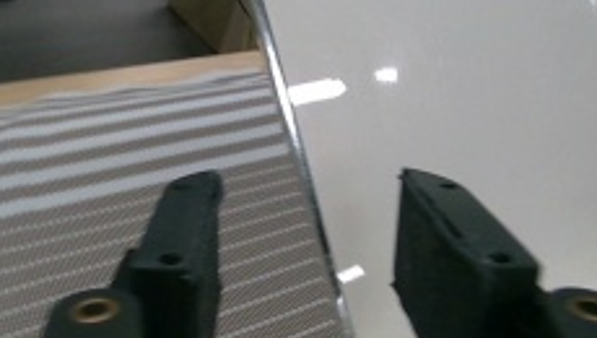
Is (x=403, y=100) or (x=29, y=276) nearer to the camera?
(x=403, y=100)

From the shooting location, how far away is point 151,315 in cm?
7.2

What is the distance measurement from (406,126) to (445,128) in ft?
0.04

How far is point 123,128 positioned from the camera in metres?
0.37

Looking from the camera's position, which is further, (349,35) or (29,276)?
(29,276)

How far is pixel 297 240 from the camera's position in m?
0.31

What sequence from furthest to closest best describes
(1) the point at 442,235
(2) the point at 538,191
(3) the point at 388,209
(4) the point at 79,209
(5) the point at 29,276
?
(4) the point at 79,209 → (5) the point at 29,276 → (2) the point at 538,191 → (3) the point at 388,209 → (1) the point at 442,235

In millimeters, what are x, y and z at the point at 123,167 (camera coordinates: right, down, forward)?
(-108, -1, 337)

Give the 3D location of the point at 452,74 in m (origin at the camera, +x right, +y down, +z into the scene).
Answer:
(0.046, -0.028, 0.174)

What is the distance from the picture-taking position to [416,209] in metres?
0.09

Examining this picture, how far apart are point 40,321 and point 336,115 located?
0.17m

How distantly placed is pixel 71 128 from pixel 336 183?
267 millimetres

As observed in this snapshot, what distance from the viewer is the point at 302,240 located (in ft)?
1.03

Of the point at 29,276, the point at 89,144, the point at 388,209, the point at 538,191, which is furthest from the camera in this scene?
the point at 89,144

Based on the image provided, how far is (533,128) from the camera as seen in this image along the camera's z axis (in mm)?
181

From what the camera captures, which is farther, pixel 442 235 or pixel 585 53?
pixel 585 53

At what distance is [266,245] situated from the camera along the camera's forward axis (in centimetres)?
30.7

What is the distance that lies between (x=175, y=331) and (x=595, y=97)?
0.17 metres

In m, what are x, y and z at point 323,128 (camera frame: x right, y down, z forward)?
(0.006, -0.010, 0.149)

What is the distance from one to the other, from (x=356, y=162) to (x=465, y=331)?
0.08 metres

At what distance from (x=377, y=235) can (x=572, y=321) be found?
84 millimetres

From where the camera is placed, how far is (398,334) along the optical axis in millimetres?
138

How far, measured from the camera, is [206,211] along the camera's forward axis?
0.09m
